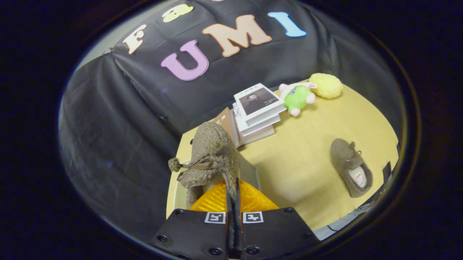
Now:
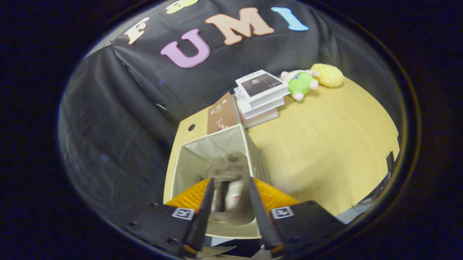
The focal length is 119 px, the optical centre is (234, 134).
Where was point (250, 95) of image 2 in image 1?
[246, 113]
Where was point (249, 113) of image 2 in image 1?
[246, 131]
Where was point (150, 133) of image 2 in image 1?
[153, 145]
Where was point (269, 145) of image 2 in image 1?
[264, 162]
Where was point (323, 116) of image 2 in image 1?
[320, 131]
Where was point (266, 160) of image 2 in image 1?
[261, 176]
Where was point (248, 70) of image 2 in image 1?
[247, 83]
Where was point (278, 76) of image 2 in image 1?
[277, 88]
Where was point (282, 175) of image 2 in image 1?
[276, 192]
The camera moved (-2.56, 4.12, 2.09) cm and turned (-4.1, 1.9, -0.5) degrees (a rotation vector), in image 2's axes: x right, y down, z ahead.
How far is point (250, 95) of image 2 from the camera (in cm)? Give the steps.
In image 1: (246, 113)
Lens distortion: too large to triangulate
Estimated depth ≈ 41.2 cm
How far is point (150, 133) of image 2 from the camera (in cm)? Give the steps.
In image 1: (153, 145)
Lens distortion: too large to triangulate
Estimated depth ≈ 68.3 cm
